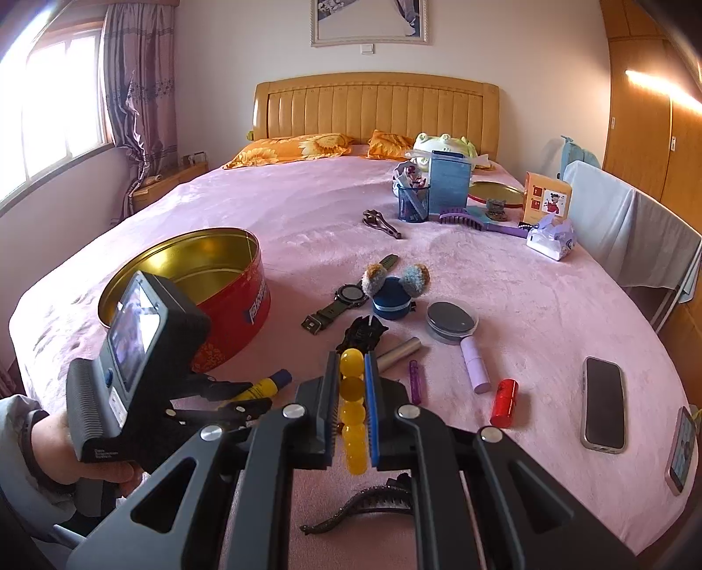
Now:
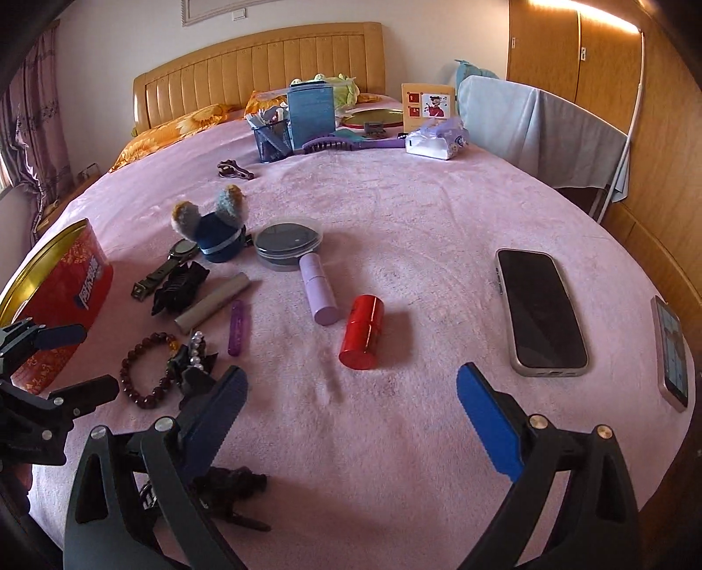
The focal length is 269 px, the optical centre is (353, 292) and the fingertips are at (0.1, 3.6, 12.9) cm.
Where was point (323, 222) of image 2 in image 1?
[470, 306]
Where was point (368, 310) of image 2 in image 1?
[511, 390]
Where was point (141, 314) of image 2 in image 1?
[318, 347]
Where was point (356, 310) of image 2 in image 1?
[504, 389]
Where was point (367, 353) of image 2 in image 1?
[508, 418]
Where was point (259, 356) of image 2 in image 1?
[436, 408]
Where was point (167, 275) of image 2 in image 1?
[340, 318]
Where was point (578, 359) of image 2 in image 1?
[618, 443]
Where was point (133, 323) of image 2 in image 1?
[310, 353]
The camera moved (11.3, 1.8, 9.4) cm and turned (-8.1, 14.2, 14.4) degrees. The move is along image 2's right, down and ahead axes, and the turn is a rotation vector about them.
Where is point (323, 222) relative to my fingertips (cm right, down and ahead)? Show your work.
Match in image 1: (470, 306)
Lens distortion: too large to triangulate
Estimated depth ≈ 32.7 cm
Right of the camera ≈ -3.9 cm
Down from the camera ≈ -8.7 cm
Offset = (right, down, depth) - fingertips = (-3.9, -8.7, 32.7) - (0.1, 3.6, 12.9) = (-4.0, -12.3, 19.8) cm
Between the fingers? no
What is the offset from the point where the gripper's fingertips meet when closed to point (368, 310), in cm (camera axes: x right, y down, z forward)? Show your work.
Match in image 1: (511, 390)
Lens distortion: too large to triangulate
Estimated depth ≈ 19.8 cm
Right of the camera = (x - centre x) · depth / focal length = (368 - 353) · 19.8 / 269 = 1.1 cm
Down from the camera = (y - centre y) · depth / focal length = (310 - 292) · 19.8 / 269 = 1.3 cm
Offset = (right, down, depth) - fingertips = (1.1, 1.3, 19.8) - (0.1, 3.6, 12.9) = (1.0, -2.3, 6.9) cm
Between the fingers? no
